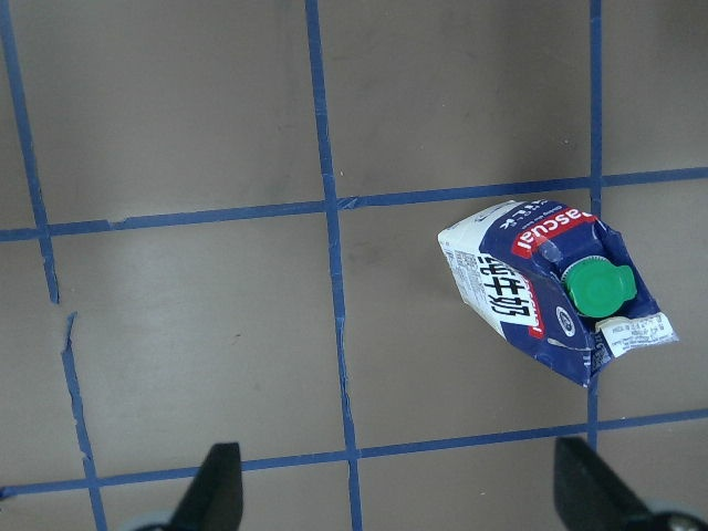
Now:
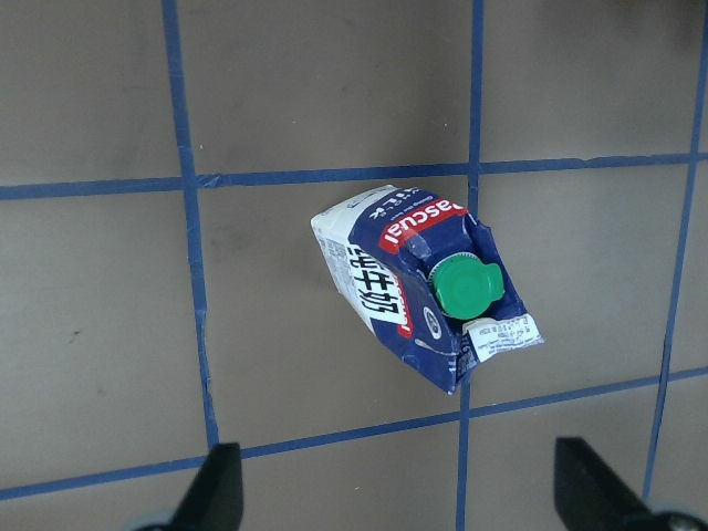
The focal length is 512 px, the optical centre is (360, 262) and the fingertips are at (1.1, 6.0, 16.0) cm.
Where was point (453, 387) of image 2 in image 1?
[587, 380]
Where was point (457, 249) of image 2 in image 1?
[588, 253]
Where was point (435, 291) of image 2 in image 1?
[568, 291]
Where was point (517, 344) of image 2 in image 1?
[651, 341]
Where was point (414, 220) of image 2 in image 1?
[545, 228]
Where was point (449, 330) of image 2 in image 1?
[583, 327]
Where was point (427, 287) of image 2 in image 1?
[560, 287]
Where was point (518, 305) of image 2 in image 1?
[651, 304]
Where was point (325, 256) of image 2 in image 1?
[452, 267]
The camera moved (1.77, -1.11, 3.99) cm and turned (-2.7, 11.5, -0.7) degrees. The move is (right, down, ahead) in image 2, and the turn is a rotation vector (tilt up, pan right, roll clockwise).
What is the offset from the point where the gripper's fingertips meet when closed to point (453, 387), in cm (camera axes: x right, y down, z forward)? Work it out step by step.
In image 1: (587, 380)
Lens distortion: small
Without the rotation = (587, 380) rotated by (2.7, -11.5, 0.7) degrees = (470, 350)
Disparity in y = 350 - 387 = -37 px
Pixels from centre = 350 - 262 = 88 px
Depth = (focal length * move down - pixels from centre * move ahead) / disparity = (512 * (-1.11) - 88 * 3.99) / (-37) = (-568.32 - 351.12) / (-37) = -919.44 / (-37) = 24.8 cm
Right of the camera = (x - centre x) * depth / focal length = (453 - 360) * 24.8 / 512 = 4.5 cm
Down from the camera = (y - centre y) * depth / focal length = (387 - 262) * 24.8 / 512 = 6.1 cm
Offset = (right, down, depth) - fingertips = (4.5, 6.1, 24.8) - (1.1, 6.0, 16.0) = (3.4, 0.1, 8.8) cm
Would the fingertips close on that exact spot? no
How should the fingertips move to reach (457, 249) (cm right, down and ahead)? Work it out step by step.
In image 1: (588, 253)
Lens distortion: small
Without the rotation = (588, 253) rotated by (2.7, -11.5, 0.7) degrees = (474, 232)
Disparity in x = 474 - 457 = 17 px
Pixels from centre = 474 - 360 = 114 px
Depth = (focal length * move right - pixels from centre * move ahead) / disparity = (512 * 1.77 - 114 * 3.99) / 17 = (906.24 - 454.86) / 17 = 451.38 / 17 = 26.6 cm
Right of the camera = (x - centre x) * depth / focal length = (457 - 360) * 26.6 / 512 = 5.0 cm
Down from the camera = (y - centre y) * depth / focal length = (249 - 262) * 26.6 / 512 = -0.7 cm
Offset = (right, down, depth) - fingertips = (5.0, -0.7, 26.6) - (1.1, 6.0, 16.0) = (3.9, -6.7, 10.6) cm
Would the fingertips close on that exact spot? no
